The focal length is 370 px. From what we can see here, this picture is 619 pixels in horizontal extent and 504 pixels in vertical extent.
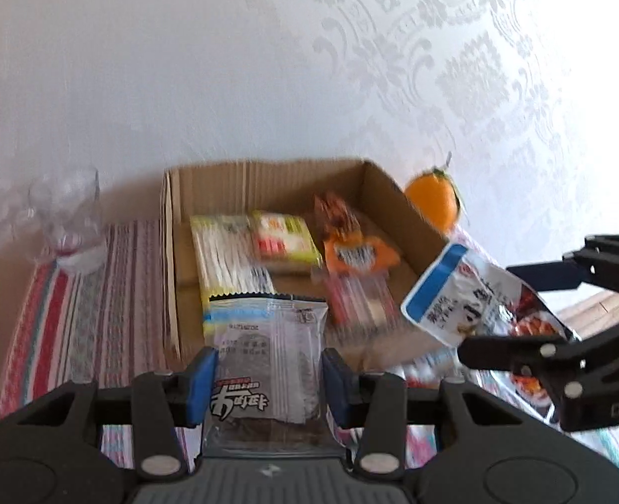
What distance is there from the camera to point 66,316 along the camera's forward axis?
293 mm

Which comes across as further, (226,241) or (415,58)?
(415,58)

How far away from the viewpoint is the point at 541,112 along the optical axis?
56.2 centimetres

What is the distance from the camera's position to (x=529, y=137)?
58.5 centimetres

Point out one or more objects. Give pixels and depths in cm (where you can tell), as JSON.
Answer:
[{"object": "glass mug", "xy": [73, 227]}, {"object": "clear snack packet", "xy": [267, 361]}, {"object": "patterned tablecloth", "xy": [90, 311], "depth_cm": 30.4}, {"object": "cardboard box", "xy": [389, 202], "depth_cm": 42.8}]

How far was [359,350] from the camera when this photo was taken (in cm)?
25.1

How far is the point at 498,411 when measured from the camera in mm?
77

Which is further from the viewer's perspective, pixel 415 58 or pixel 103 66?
pixel 415 58

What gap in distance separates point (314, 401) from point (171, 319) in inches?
5.35

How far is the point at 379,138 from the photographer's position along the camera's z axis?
0.482 metres

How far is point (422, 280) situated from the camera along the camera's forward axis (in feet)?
0.638

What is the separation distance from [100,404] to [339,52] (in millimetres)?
431

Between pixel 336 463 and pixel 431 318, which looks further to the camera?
pixel 431 318

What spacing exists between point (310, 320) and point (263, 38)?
0.339m

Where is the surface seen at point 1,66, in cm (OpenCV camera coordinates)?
(-31.8, -20.5, 25.6)

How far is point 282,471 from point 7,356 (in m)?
0.327

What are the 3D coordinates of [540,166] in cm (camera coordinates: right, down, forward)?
(47.6, -17.6, 64.1)

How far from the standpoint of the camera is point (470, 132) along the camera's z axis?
1.738 ft
